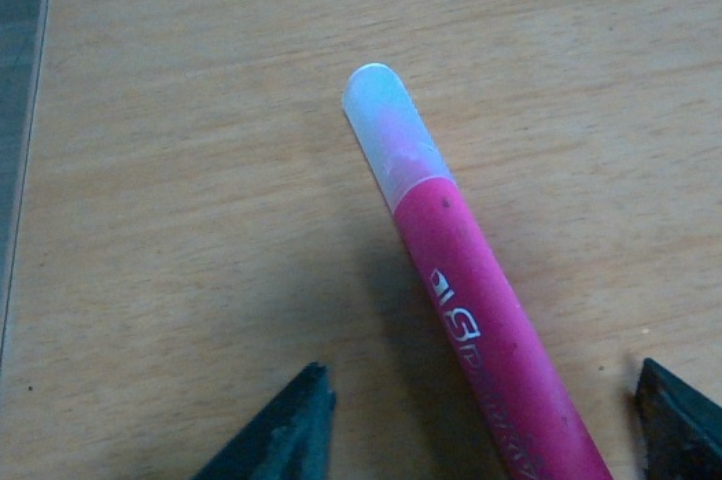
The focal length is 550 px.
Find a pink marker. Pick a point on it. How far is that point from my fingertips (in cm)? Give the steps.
Where the fingertips would meet: at (477, 380), depth ~ 10.2 cm
Pink marker: at (526, 410), depth ~ 8.9 cm
Ahead = object depth - fingertip depth = 8.9 - 10.2 = -1.3 cm
Right of the fingertips ~ 0.7 cm
Down from the fingertips ~ 0.3 cm
Distance = sqrt(ahead**2 + right**2 + down**2) = sqrt((-1.3)**2 + 0.7**2 + 0.3**2) = 1.5 cm
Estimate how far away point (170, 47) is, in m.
0.147
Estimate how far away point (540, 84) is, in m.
0.137
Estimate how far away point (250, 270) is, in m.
0.117
